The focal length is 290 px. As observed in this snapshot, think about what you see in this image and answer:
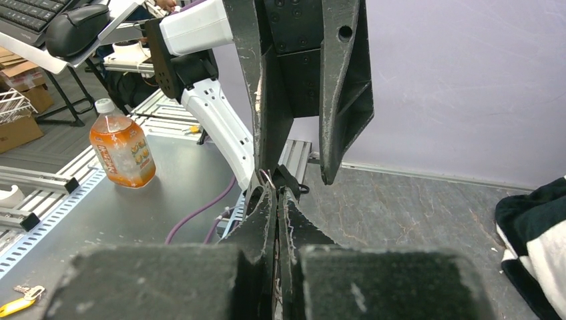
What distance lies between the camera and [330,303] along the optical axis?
29 mm

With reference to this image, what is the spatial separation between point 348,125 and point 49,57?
1.443 feet

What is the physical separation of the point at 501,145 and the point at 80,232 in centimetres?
94.5

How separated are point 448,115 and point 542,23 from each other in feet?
0.732

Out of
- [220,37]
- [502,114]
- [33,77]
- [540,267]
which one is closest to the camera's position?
[220,37]

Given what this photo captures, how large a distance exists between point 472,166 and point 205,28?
28.29 inches

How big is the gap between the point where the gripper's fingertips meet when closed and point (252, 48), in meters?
0.088

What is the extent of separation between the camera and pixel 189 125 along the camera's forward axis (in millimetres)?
859

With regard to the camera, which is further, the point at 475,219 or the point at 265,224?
the point at 475,219

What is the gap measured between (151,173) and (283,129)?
0.554m

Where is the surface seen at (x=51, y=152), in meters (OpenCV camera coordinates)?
(-1.616, -0.061, 2.009)

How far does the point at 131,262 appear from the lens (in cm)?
3.2

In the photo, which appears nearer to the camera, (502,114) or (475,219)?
(475,219)

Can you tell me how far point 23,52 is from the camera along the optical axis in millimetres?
420

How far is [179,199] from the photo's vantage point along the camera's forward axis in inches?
24.81

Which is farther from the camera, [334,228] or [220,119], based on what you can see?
[334,228]

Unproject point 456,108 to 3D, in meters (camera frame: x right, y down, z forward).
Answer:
(0.399, -0.120, 0.654)

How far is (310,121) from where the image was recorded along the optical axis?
2.509 feet

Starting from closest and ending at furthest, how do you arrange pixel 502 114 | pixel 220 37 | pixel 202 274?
pixel 202 274 < pixel 220 37 < pixel 502 114

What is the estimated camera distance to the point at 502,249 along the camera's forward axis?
0.537 m

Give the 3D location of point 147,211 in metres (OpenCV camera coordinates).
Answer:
(-0.282, 0.105, 0.602)

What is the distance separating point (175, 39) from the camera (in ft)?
1.365

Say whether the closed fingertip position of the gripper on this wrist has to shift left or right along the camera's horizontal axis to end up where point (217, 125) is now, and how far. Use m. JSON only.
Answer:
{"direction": "left", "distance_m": 0.102}

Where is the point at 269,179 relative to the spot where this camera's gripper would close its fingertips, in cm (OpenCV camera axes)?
(-0.5, -0.7, 0.8)

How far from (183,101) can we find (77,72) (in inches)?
102.76

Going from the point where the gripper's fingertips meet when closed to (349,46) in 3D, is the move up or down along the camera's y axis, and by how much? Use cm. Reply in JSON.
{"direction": "up", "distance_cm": 7.8}

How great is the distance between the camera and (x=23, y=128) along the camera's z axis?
204.5 cm
